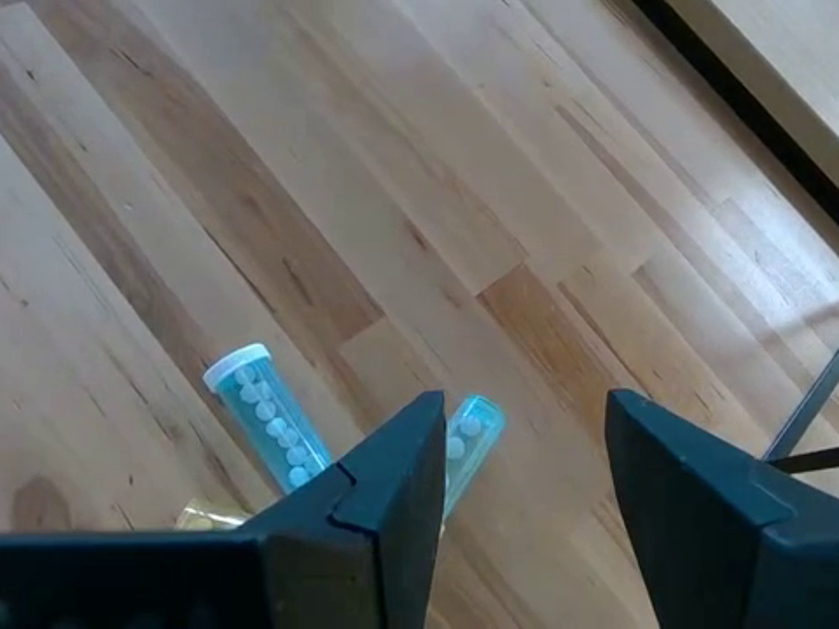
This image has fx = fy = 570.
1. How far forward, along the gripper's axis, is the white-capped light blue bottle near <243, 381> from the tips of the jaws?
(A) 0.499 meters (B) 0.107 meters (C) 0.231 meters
B
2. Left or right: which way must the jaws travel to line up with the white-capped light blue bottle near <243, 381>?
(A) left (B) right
A
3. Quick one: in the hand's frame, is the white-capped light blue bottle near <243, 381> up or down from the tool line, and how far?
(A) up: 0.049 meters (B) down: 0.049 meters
B
